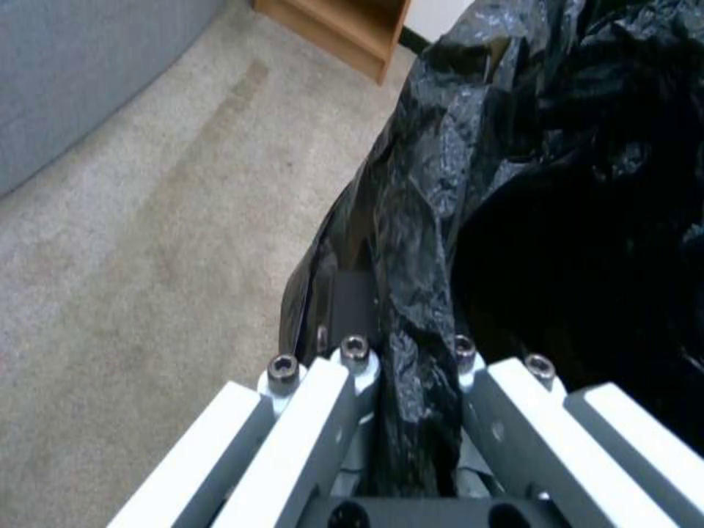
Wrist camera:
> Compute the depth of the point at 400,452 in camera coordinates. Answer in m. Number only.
0.08
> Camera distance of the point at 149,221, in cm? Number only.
52
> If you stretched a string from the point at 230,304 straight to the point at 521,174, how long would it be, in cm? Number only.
42
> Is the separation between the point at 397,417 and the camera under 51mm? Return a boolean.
False
